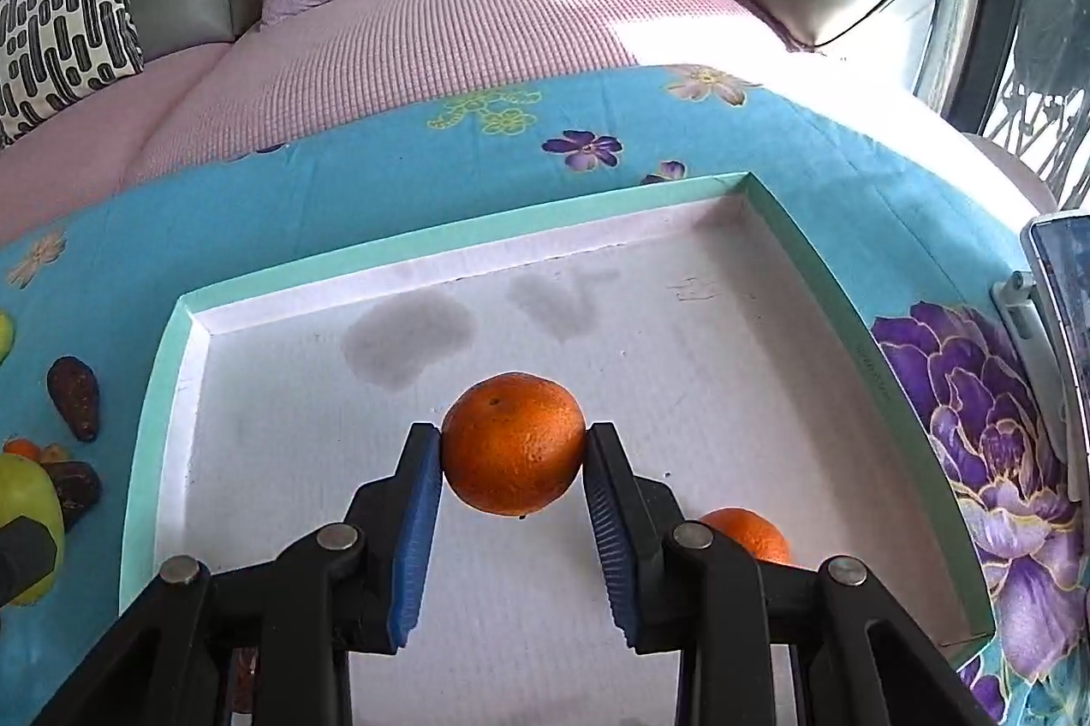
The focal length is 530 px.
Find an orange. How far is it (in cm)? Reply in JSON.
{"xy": [516, 431], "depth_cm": 11.2}
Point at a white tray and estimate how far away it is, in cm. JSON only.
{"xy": [678, 319], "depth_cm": 21.7}
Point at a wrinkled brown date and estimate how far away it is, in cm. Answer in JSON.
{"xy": [74, 389], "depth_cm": 21.7}
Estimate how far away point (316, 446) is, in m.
0.200
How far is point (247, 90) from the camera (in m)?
0.465
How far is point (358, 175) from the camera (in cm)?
32.4
